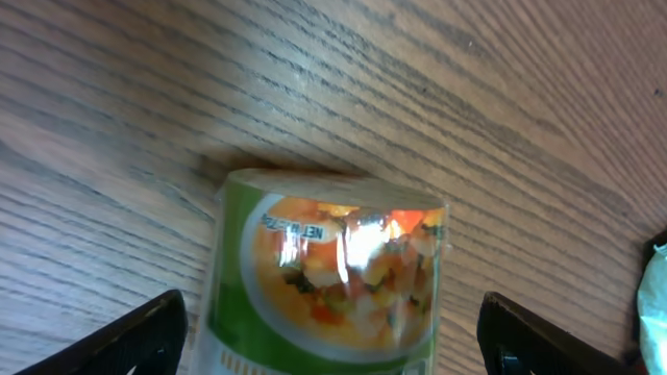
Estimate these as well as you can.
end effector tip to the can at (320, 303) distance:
0.6cm
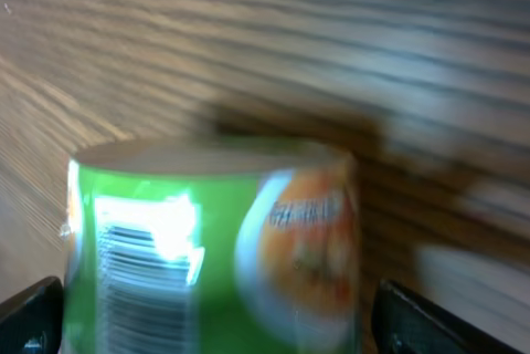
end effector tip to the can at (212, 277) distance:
3.0cm
